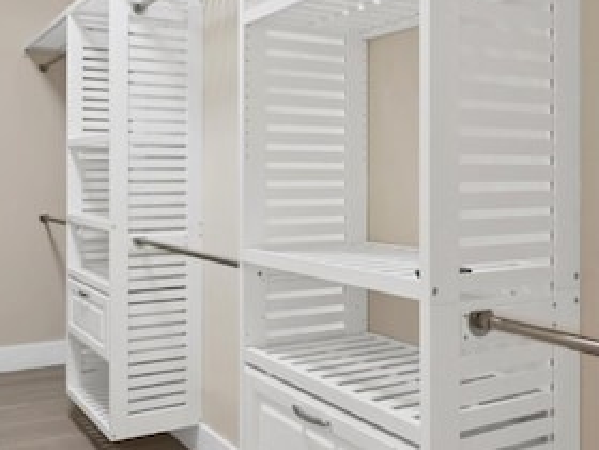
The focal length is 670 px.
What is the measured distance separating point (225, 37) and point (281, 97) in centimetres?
83

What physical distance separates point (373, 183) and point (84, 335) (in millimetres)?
1527

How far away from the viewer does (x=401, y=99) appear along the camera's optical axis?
6.14ft

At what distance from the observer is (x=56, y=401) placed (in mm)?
3253

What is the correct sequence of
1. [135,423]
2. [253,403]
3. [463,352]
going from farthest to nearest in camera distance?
[135,423] → [253,403] → [463,352]

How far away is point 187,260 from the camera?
2.69 meters

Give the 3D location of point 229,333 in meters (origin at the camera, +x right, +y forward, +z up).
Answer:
(-0.27, 2.56, -0.40)

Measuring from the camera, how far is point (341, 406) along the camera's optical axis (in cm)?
148

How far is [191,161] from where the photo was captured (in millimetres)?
2662

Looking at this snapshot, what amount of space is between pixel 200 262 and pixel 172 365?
425 millimetres

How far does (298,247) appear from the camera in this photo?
1854mm

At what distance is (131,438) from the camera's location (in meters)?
2.77

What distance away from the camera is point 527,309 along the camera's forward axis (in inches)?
54.9

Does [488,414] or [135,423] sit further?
[135,423]

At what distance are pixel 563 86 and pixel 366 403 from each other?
0.72 m

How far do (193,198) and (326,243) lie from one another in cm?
92

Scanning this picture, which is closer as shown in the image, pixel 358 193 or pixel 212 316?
pixel 358 193

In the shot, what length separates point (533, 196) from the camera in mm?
1388

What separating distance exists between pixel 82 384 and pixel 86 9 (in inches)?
66.7

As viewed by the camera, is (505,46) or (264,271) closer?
(505,46)

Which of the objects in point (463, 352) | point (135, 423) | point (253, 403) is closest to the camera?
point (463, 352)

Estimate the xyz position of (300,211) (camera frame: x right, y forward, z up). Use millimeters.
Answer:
(-7, 1875, 40)

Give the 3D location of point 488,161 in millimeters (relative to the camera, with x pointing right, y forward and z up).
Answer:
(335, 1336, 121)
